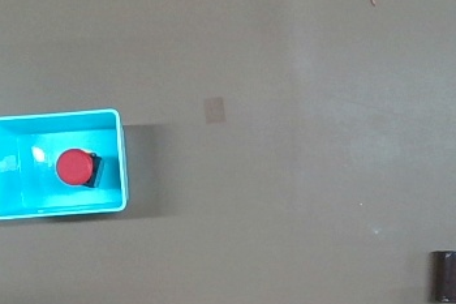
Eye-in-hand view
How wide do my fingers need to spread to hold the red button in mm? Answer: 38 mm
Estimate depth: the red button. Measure in mm. Answer: 527 mm
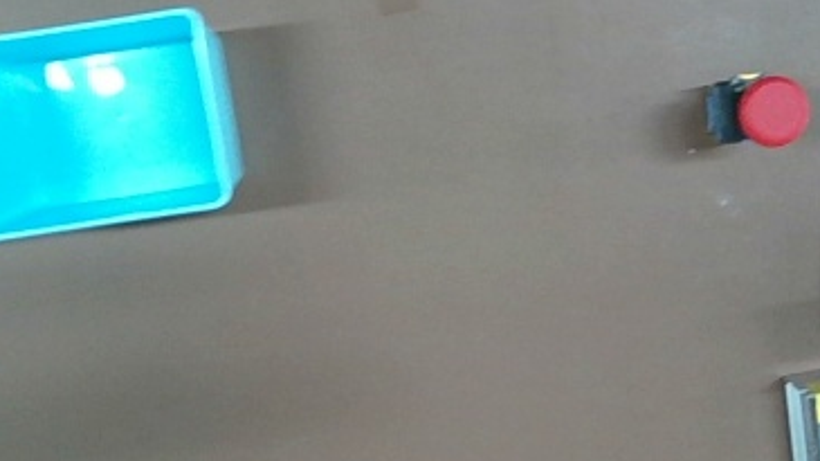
How wide do my fingers need to spread to hold the red cap in mm? Answer: 39 mm
Estimate depth: the red cap. Measure in mm. Answer: 476 mm
